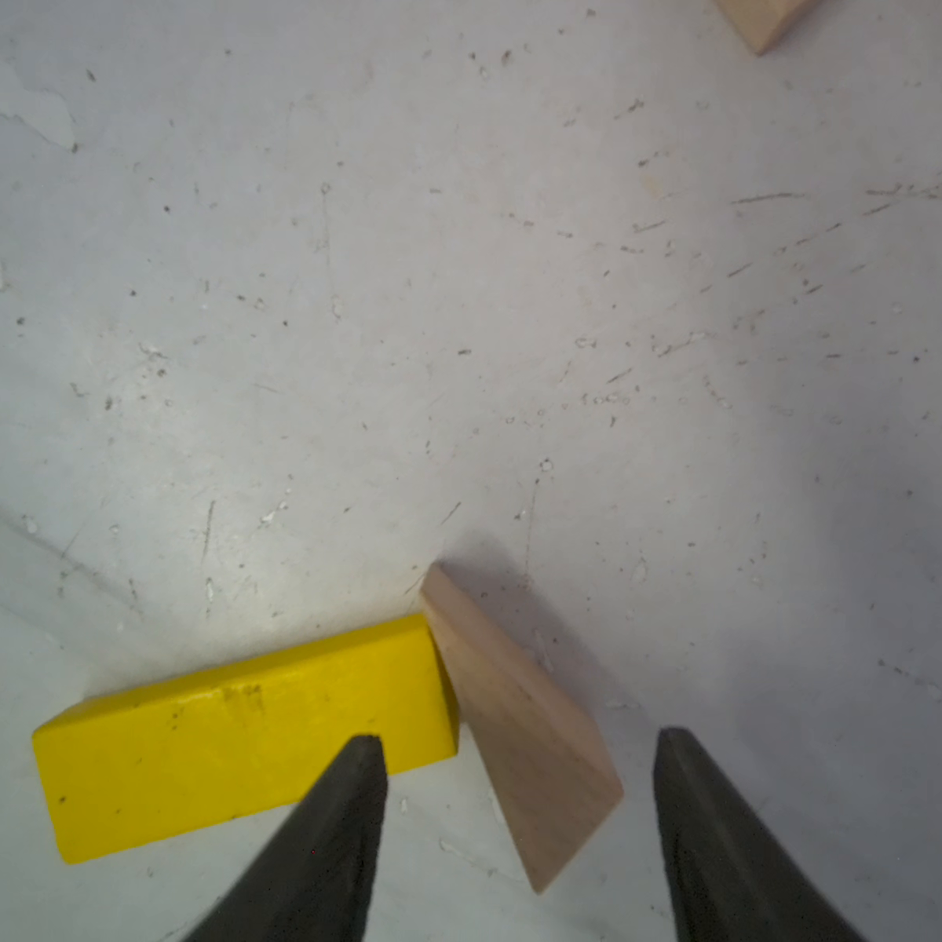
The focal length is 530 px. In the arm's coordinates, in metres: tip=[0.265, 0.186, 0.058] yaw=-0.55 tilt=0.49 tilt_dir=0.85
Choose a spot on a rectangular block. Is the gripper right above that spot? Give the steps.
Rectangular block: at (161, 760)
Going straight down, the gripper lands at: (511, 712)
Offset right in the picture ≈ -0.079 m
Offset up in the picture ≈ -0.012 m
Picture right, in the arm's axes = (cos(yaw), sin(yaw)) = (cos(-0.55), sin(-0.55)) = (0.853, -0.523)
Picture up, in the arm's axes = (-sin(yaw), cos(yaw)) = (0.523, 0.853)
Move = offset right × picture right + offset up × picture up = -0.079 × (0.853, -0.523) + (-0.012) × (0.523, 0.853) = (-0.074, 0.031) m
New position = tip + move = (0.265, 0.186) + (-0.074, 0.031) = (0.191, 0.217) m
Distance to move = √((-0.074)² + 0.031²) = 0.080 m
Lined up (within 0.02 m)? 0.080 ≥ 0.02, so no
